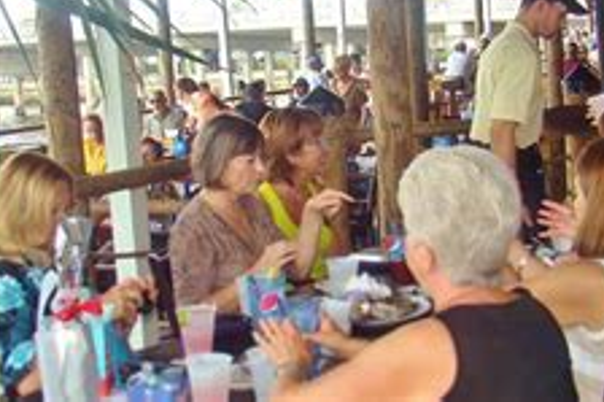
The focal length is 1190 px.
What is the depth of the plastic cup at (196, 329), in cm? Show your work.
Endpoints: (197, 304), (197, 354)
True size ~ 8.8 cm
Apparent size = 354 - 304 = 50 px
Depth = focal length * true size / apparent size = 1190 * 8.8 / 50 = 209.4 cm
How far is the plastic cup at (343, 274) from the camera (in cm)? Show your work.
Endpoints: (345, 255), (337, 295)
True size ~ 9.2 cm
Apparent size = sqrt((345 - 337)**2 + (295 - 255)**2) = 41 px
Depth = focal length * true size / apparent size = 1190 * 9.2 / 41 = 267.0 cm
